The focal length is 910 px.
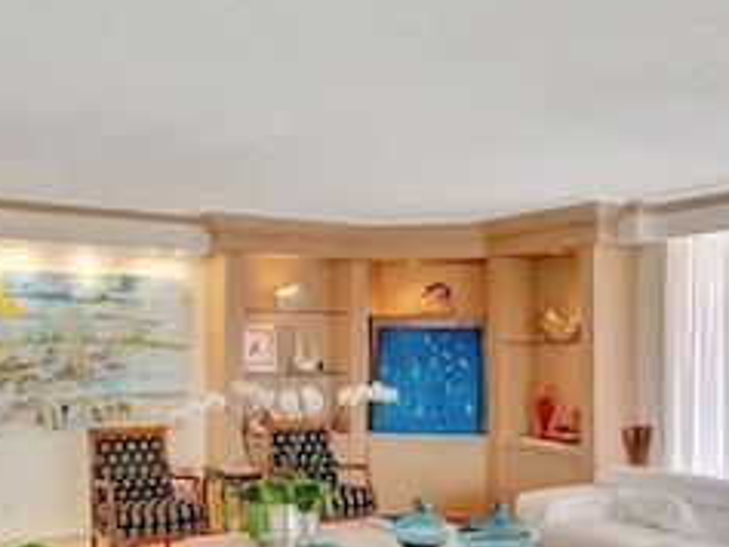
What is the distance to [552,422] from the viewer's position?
756 centimetres

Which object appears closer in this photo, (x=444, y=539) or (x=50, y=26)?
(x=50, y=26)

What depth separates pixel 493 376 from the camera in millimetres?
7577

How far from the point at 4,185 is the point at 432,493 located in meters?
4.12

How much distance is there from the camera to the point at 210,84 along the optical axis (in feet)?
12.3

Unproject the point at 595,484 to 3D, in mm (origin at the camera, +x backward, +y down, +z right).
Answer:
(-6151, 1477, 1613)

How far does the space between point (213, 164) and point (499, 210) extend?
2516 mm

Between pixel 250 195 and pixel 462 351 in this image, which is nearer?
pixel 250 195

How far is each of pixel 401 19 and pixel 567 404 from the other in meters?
5.23

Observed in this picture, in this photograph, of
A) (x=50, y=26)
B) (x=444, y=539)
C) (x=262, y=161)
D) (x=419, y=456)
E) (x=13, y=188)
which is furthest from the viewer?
(x=419, y=456)

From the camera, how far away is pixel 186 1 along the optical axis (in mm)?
2892

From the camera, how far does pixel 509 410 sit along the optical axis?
24.9 ft

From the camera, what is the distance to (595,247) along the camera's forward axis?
21.6 ft

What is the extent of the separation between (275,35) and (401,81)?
647 mm

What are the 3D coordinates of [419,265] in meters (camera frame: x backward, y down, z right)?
(-8.36, -0.04, 0.52)

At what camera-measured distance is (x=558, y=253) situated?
725 cm

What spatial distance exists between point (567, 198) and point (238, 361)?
2.87 meters

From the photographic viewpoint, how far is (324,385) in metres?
8.11

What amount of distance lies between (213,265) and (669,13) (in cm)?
511

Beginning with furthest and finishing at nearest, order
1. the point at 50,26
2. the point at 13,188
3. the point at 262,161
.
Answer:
the point at 13,188 > the point at 262,161 > the point at 50,26

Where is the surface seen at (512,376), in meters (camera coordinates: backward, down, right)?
(-7.62, 0.89, 1.26)

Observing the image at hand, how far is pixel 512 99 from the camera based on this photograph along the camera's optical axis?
12.7 feet

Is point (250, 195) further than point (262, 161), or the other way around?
point (250, 195)
